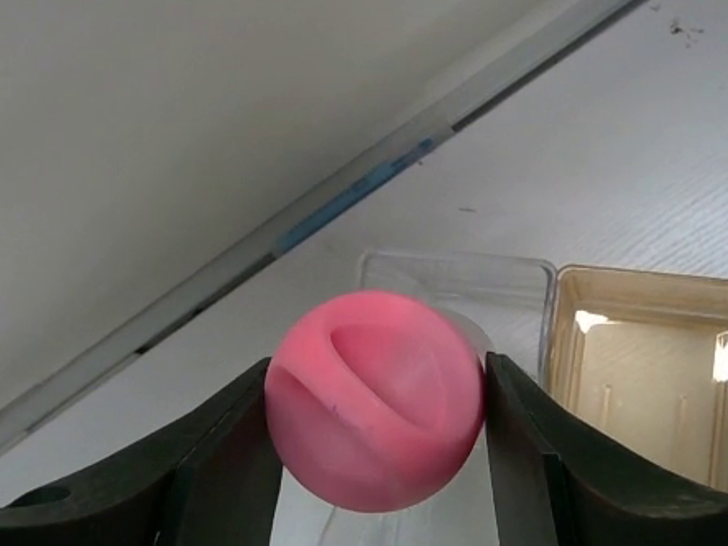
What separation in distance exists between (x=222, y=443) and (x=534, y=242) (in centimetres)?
23.7

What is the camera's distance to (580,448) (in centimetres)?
8.7

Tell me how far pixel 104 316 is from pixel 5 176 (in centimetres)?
14.1

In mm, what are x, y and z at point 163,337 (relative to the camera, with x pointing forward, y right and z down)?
(370, -111, 36)

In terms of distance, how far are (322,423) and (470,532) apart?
0.679 feet

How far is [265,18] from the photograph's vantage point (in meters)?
0.23

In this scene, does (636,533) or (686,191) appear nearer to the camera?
(636,533)

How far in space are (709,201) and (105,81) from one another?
0.25 meters

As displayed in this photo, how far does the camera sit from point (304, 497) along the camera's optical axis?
0.32 metres

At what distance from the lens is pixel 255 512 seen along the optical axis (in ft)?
0.37

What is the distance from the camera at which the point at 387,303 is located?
0.409ft

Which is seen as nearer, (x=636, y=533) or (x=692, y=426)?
(x=636, y=533)

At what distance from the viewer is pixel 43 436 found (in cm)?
38.3

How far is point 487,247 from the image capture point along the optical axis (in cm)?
31.4

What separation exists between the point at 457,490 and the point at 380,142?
0.594 ft

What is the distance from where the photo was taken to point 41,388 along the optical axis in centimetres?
39.2

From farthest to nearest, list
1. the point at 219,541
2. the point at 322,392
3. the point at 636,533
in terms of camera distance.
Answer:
the point at 322,392
the point at 219,541
the point at 636,533

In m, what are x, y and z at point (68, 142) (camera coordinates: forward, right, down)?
(0.237, -0.104, -0.046)

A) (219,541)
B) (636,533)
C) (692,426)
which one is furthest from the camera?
(692,426)

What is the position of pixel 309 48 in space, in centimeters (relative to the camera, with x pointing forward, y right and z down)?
(25.9, -2.1, -8.8)

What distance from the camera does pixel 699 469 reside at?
0.26 meters

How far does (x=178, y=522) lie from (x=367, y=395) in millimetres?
44

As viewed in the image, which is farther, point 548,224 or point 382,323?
point 548,224
